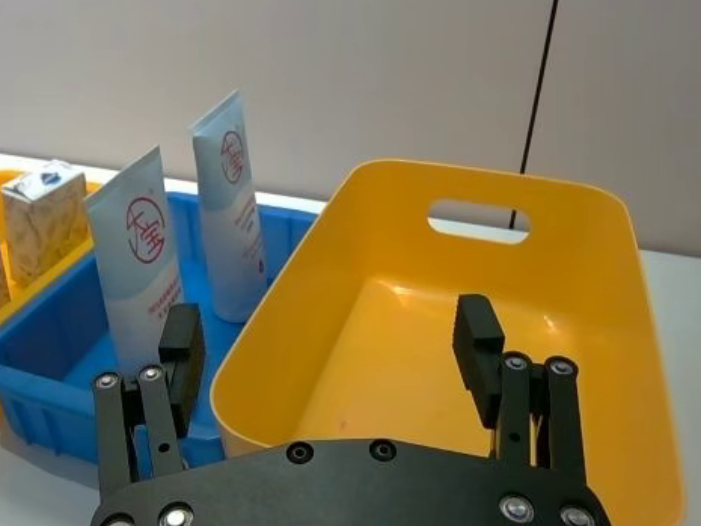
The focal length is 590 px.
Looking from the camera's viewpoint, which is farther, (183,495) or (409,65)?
(409,65)

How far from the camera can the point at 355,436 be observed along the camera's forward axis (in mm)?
389

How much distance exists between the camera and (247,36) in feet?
1.96

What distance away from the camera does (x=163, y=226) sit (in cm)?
32.9

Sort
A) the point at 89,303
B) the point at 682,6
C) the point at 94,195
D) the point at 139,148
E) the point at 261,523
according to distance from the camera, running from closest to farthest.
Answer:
1. the point at 261,523
2. the point at 94,195
3. the point at 89,303
4. the point at 682,6
5. the point at 139,148

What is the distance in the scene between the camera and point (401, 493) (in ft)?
0.37

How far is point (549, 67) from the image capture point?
0.56 meters

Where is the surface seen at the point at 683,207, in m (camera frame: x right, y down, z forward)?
(0.324, -0.055, 0.599)

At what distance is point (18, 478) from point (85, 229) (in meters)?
0.22

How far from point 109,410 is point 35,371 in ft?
0.90

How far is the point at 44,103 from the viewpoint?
68.6 centimetres

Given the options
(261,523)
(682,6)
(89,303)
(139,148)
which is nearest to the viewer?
(261,523)

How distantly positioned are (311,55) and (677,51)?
0.33 metres

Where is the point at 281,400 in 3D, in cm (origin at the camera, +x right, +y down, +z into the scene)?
(-4.2, 8.3, 35.7)

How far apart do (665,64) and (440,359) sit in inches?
13.16

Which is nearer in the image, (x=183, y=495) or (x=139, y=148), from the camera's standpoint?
(x=183, y=495)

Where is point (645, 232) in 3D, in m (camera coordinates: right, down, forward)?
(0.298, -0.031, 0.620)

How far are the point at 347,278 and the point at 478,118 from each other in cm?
23.5

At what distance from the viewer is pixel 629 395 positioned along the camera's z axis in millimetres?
330

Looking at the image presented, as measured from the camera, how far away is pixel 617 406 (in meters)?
0.35

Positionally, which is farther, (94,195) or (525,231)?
(525,231)

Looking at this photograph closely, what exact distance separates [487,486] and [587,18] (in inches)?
20.46

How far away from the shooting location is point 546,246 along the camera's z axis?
1.527ft
